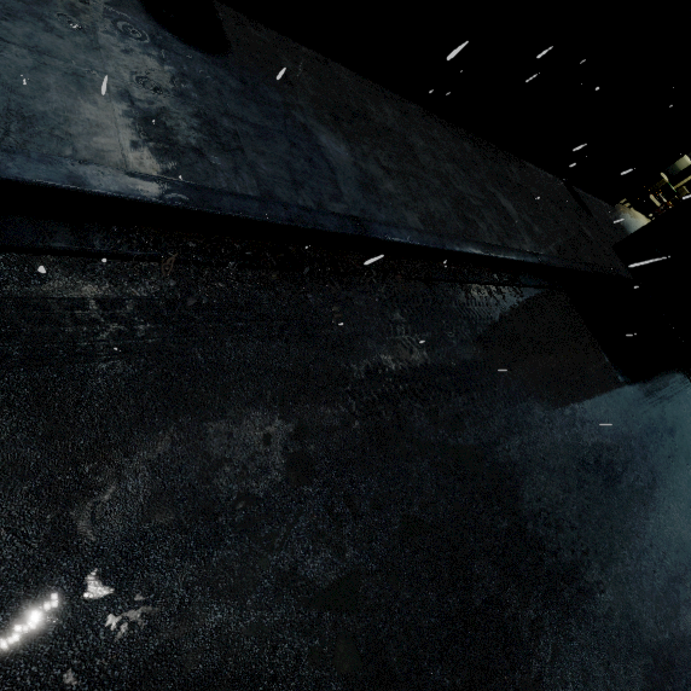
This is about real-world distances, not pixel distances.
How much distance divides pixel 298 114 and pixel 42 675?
237 inches

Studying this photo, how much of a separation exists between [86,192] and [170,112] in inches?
61.7

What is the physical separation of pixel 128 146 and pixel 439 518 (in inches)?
172

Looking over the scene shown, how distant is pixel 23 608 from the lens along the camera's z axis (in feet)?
6.39

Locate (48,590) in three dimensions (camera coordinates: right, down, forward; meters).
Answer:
(-1.52, 1.25, 2.03)

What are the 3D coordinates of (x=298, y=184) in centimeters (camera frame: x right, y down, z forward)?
(-54, -191, 455)

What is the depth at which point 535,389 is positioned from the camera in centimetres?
579

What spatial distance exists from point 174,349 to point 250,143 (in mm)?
2757

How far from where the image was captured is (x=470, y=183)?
7999 millimetres

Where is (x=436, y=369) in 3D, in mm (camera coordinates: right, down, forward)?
(1121, 287, 4704)

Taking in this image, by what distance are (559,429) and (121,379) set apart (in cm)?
560

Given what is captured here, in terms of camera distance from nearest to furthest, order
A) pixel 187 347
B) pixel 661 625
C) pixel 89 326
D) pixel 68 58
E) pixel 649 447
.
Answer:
pixel 89 326, pixel 187 347, pixel 68 58, pixel 661 625, pixel 649 447

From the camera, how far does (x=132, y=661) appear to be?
2.06m

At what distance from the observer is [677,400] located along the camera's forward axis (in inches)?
367

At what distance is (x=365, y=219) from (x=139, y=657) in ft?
14.9

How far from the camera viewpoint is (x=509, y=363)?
18.8 ft

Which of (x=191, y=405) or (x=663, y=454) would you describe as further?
(x=663, y=454)

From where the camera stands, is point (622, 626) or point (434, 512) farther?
point (622, 626)

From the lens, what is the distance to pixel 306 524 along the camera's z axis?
2907 mm

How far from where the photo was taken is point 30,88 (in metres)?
3.14

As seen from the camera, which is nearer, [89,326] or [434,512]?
[89,326]

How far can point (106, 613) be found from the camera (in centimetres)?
210

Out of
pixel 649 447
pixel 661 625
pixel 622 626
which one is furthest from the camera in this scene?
pixel 649 447
